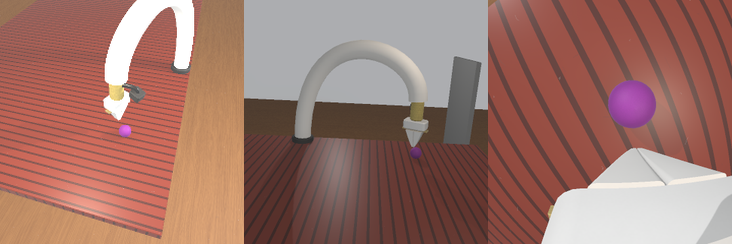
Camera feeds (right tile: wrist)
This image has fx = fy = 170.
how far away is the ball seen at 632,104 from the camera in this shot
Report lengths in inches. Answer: 5.3 in
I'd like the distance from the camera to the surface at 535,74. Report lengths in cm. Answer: 16.6 cm
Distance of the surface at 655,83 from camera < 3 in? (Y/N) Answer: N
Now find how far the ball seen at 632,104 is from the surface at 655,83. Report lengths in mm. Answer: 55 mm
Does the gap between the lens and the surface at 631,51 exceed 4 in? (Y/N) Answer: Y
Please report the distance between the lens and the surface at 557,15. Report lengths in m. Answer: 0.151 m
